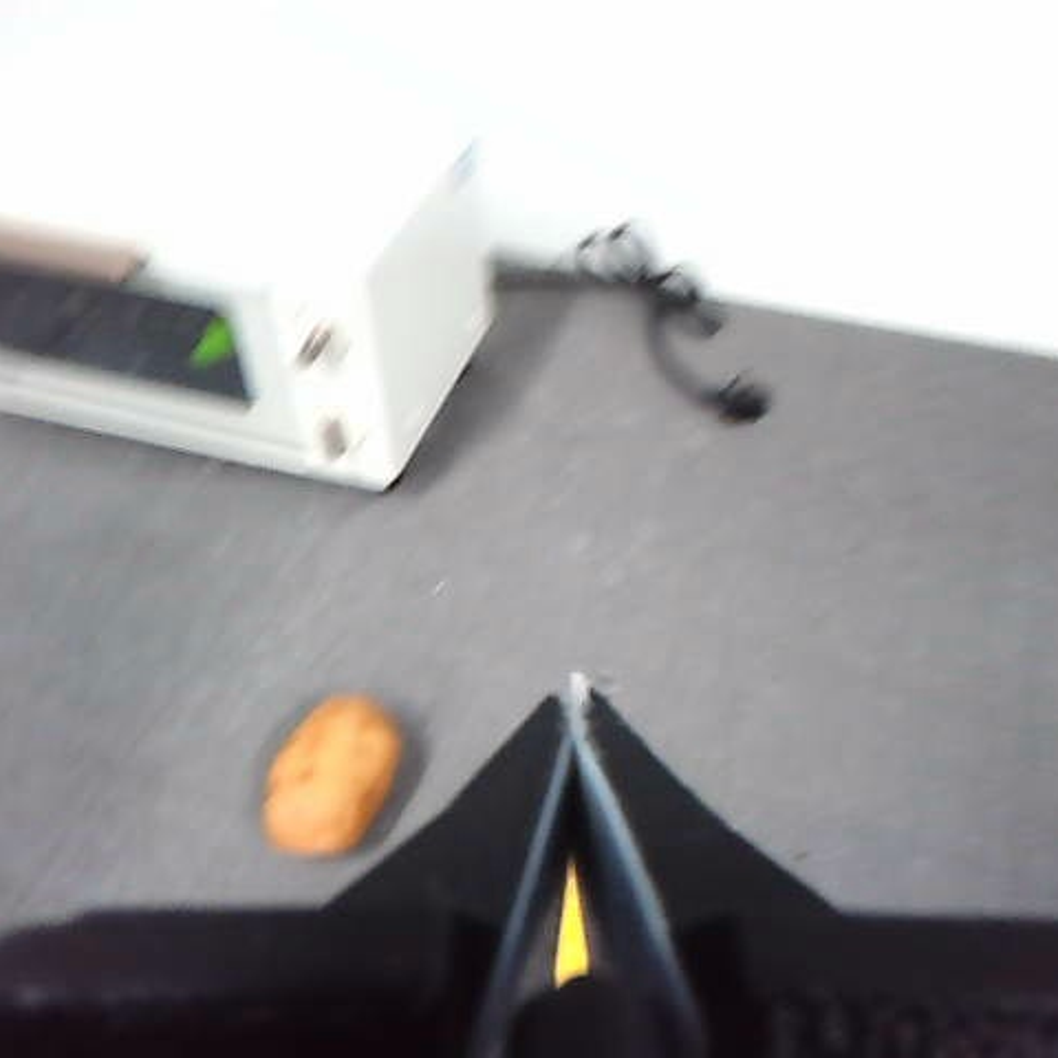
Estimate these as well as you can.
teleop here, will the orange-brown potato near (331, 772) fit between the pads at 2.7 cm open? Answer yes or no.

no

